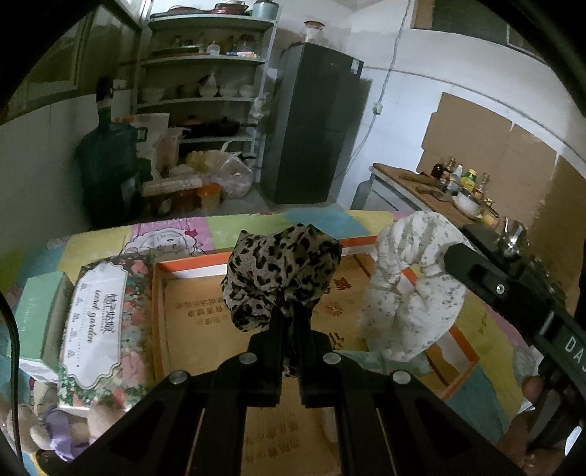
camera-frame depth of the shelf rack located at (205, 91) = 4.1 ft.
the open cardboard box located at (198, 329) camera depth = 0.6 ft.
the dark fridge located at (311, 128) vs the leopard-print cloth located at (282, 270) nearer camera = The leopard-print cloth.
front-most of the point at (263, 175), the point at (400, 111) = The point at (400, 111).
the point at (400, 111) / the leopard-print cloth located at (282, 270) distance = 6.1 ft.
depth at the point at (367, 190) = 4.1 ft.
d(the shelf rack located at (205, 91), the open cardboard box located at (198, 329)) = 5.8 ft.
